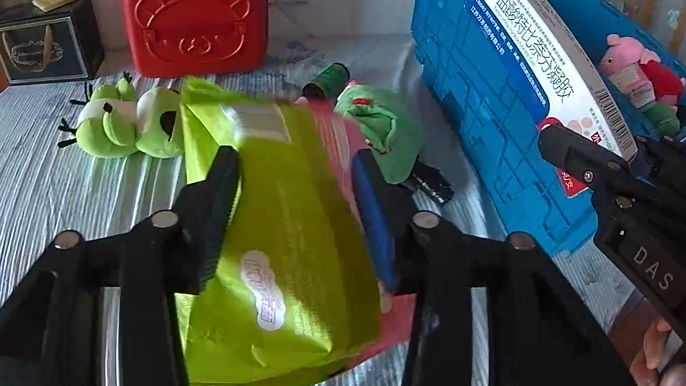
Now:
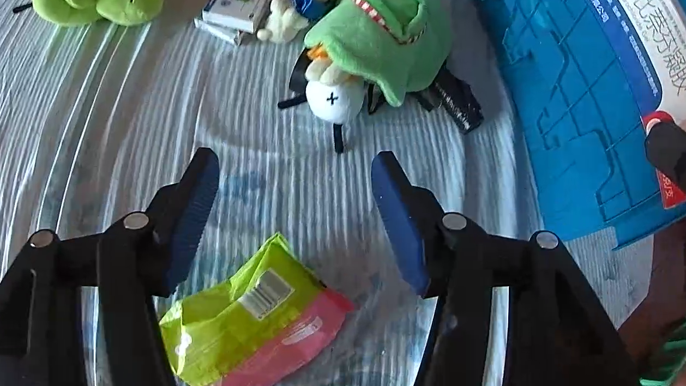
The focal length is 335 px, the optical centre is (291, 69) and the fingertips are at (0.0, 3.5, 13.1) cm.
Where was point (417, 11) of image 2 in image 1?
[391, 126]
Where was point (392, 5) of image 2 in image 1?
[372, 124]
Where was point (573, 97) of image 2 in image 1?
[514, 163]
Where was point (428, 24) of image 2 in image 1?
[402, 131]
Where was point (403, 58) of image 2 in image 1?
[385, 163]
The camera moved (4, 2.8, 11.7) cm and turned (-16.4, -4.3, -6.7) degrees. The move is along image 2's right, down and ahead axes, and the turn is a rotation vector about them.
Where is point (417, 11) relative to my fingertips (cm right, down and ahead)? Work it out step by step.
In image 1: (391, 126)
Lens distortion: too large to triangulate
Estimated depth ≈ 30.6 cm
Right of the camera ≈ 12.2 cm
Down from the camera ≈ -5.6 cm
Offset = (right, down, depth) - fingertips = (12.2, -5.6, 30.6) - (0.0, 3.5, 13.1) = (12.2, -9.1, 17.5) cm
Would closing now pinch that exact spot? no
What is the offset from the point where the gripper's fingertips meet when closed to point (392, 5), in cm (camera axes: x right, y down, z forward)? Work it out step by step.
In image 1: (372, 124)
Lens distortion: too large to triangulate
Estimated depth ≈ 29.8 cm
Right of the camera ≈ 9.4 cm
Down from the camera ≈ -6.0 cm
Offset = (right, down, depth) - fingertips = (9.4, -6.0, 29.8) - (0.0, 3.5, 13.1) = (9.4, -9.5, 16.7) cm
Would closing now pinch that exact spot? no
